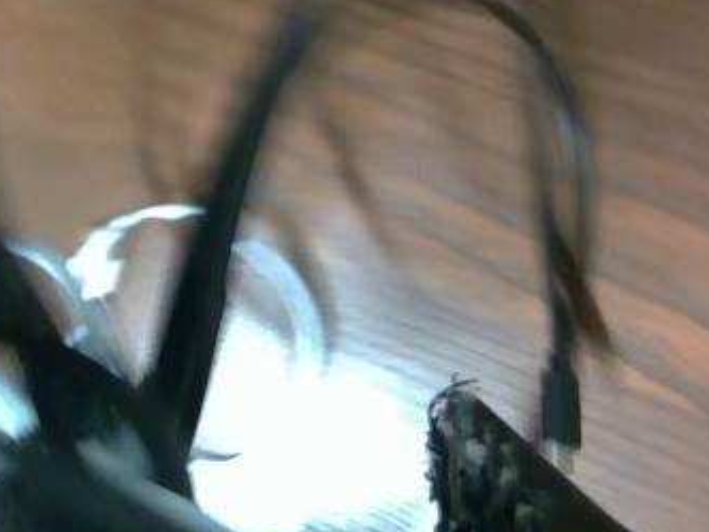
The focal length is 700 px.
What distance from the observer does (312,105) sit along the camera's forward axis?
0.730 ft

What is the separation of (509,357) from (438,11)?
4.23 inches

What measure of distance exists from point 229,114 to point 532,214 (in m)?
0.102

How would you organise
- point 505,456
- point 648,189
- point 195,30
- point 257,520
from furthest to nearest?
point 257,520 → point 195,30 → point 648,189 → point 505,456

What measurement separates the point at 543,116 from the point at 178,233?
0.412 feet

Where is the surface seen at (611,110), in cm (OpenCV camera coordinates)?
(7.2, -4.5, 20.4)

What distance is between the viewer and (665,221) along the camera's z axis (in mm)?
206

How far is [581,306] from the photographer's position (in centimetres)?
21.4

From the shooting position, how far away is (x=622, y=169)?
20.6 cm

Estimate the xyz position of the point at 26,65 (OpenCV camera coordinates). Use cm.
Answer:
(-12.3, -7.6, 24.4)

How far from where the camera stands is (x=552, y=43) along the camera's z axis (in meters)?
0.205

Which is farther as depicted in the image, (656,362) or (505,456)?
(656,362)

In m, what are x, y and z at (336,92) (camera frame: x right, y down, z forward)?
(-0.006, -0.056, 0.220)

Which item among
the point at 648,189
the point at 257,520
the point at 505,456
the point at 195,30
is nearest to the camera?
the point at 505,456

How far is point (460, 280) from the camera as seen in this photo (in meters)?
0.221

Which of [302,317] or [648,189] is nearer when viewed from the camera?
[648,189]

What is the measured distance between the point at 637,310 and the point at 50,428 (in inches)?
8.38

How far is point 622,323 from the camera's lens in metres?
0.212

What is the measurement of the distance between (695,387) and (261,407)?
133 mm

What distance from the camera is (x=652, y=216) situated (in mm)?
206

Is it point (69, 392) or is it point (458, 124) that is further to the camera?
point (69, 392)

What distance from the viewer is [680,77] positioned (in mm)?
199

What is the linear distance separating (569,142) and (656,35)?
36 mm
